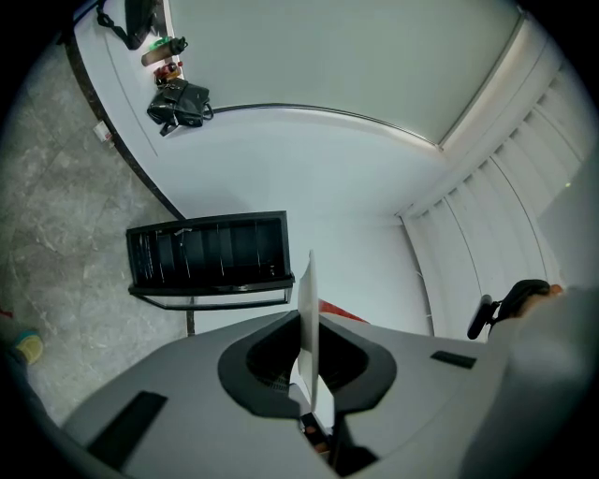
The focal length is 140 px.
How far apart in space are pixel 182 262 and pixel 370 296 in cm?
172.7

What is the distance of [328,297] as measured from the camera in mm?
1311

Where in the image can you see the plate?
(308, 308)

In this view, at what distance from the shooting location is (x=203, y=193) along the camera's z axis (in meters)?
0.944

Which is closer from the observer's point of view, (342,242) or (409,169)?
(409,169)

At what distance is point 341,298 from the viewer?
4.328 ft

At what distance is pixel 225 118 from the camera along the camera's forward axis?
1.929 ft

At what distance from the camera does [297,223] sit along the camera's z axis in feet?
5.006

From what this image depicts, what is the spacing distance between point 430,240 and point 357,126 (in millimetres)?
1685

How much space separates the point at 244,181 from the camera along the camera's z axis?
0.937 metres

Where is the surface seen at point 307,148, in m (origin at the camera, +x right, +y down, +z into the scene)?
(0.037, -0.569, 0.783)

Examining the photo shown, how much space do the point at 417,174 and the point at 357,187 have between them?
647mm

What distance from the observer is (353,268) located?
4.741 ft

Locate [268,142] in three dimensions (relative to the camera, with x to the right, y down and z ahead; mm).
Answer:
(-191, -561, 707)

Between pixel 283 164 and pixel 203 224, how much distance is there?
620mm

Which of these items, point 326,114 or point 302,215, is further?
point 302,215

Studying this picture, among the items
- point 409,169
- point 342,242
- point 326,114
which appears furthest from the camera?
point 342,242

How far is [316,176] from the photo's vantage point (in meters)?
1.011
